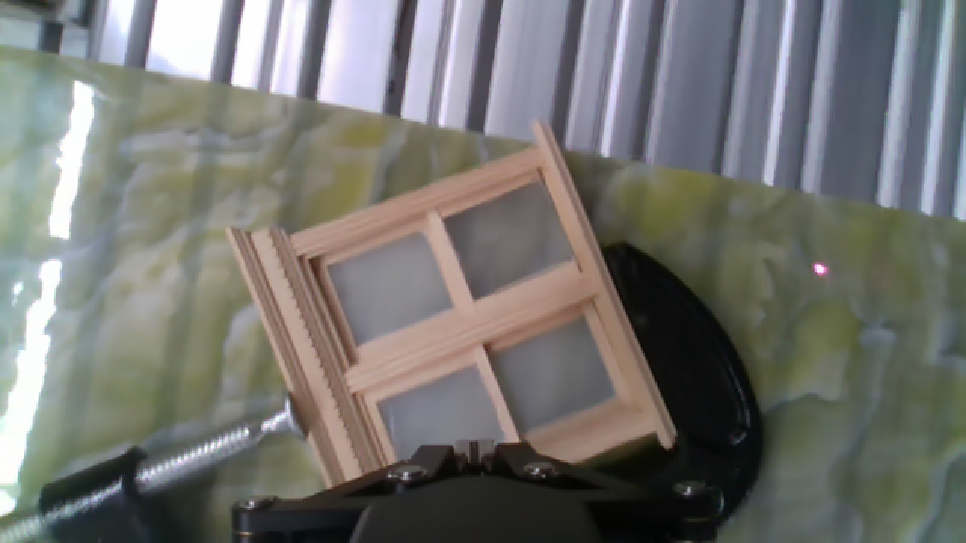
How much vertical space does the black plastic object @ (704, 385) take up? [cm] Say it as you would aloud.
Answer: Three centimetres
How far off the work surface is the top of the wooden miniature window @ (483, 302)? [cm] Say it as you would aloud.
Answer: Three centimetres
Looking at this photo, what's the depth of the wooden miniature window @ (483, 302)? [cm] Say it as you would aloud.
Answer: Thirty centimetres
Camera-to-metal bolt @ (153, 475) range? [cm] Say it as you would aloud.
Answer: Twenty-eight centimetres
